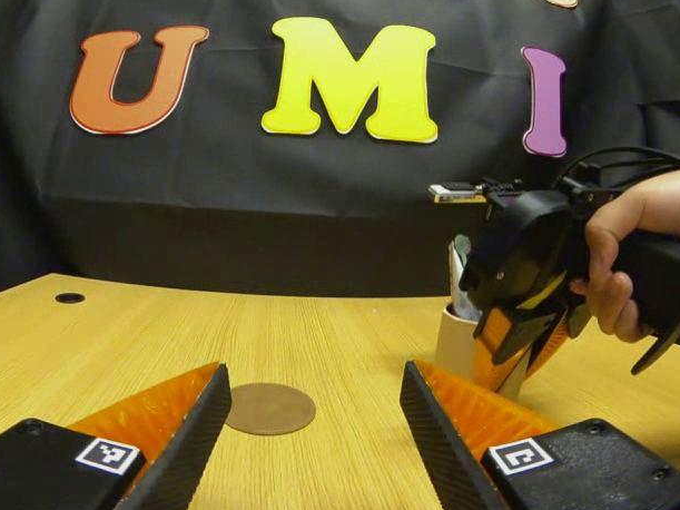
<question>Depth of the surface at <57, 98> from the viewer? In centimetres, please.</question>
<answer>48.7</answer>
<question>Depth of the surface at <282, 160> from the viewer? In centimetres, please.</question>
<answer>62.5</answer>
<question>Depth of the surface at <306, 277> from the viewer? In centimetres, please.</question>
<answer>67.5</answer>
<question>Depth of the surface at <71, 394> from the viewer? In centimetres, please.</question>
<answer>22.7</answer>
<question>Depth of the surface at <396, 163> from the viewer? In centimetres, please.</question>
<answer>66.4</answer>
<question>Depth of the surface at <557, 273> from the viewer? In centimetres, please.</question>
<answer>20.6</answer>
